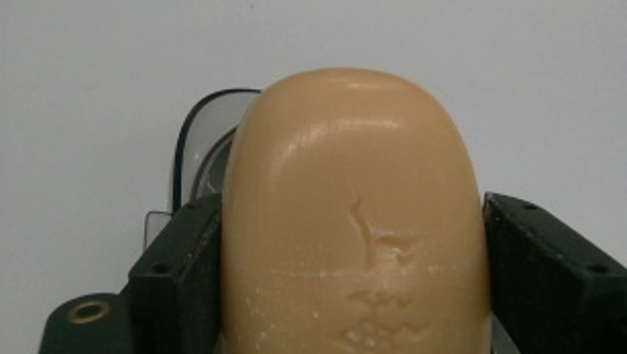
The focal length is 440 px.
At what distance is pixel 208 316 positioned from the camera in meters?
0.08

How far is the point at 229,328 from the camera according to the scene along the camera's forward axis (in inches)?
3.29

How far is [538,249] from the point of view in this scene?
0.08 m

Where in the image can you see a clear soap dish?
[202,133]

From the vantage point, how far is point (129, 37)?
0.769 feet

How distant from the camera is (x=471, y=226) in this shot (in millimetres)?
90

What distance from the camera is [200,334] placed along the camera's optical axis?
76 millimetres

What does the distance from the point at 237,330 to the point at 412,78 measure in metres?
0.18

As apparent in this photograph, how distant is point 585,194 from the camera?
0.640 feet

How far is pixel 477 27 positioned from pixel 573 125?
77 millimetres

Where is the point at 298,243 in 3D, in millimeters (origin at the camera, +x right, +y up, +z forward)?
(-3, -12, 82)

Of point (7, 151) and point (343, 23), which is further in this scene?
point (343, 23)

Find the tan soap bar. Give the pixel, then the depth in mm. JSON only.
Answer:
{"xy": [357, 261], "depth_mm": 80}

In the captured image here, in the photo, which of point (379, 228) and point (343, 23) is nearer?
point (379, 228)

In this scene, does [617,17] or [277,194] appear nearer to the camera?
[277,194]

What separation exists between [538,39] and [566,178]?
9.3 centimetres

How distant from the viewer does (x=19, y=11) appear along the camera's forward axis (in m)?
0.24

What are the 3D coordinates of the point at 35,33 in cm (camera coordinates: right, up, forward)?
(-14.5, 7.5, 23.2)

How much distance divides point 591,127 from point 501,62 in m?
0.06
